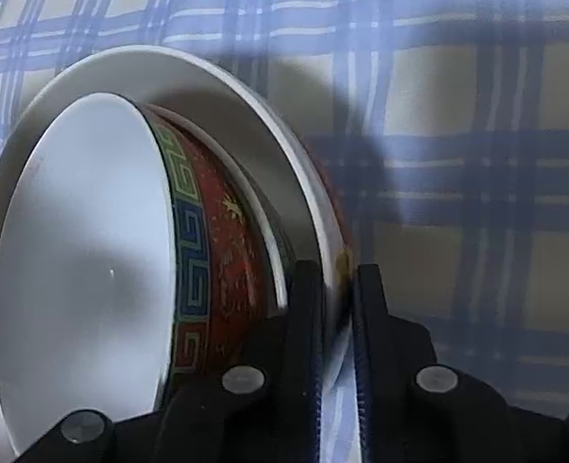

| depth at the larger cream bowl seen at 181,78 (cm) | 14.0 |
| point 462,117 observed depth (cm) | 14.5 |
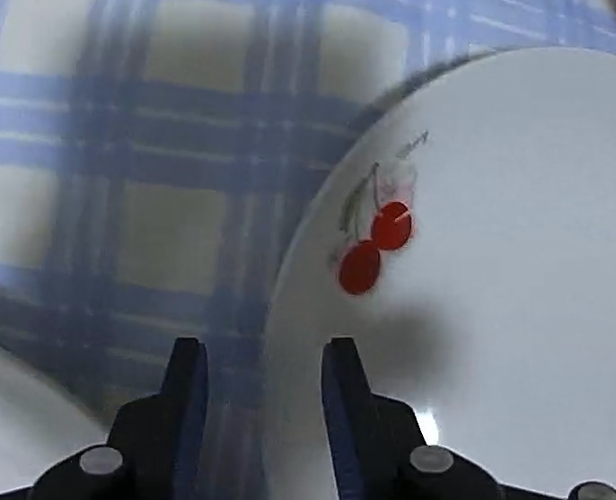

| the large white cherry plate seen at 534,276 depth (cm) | 16.2 |
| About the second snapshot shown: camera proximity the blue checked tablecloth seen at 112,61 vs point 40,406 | point 40,406 |
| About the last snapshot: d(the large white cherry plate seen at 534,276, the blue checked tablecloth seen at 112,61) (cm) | 14.3 |
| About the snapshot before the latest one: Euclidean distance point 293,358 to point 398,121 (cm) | 9.2 |
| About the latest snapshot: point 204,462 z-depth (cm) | 14.5 |
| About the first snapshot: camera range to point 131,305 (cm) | 16.6 |
